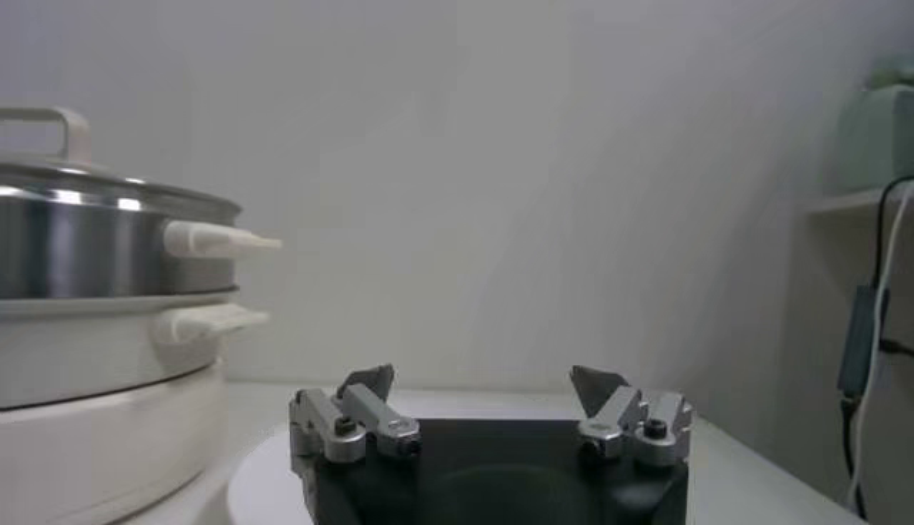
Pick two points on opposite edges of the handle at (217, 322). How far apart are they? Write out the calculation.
Real size ≈ 8.4 cm
Edge pixels: (151, 329), (269, 317)
Size in the image = √((269 - 151)² + (329 - 317)²) = 119 px
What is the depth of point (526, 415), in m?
0.552
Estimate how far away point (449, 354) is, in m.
0.682
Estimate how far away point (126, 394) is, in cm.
29.5
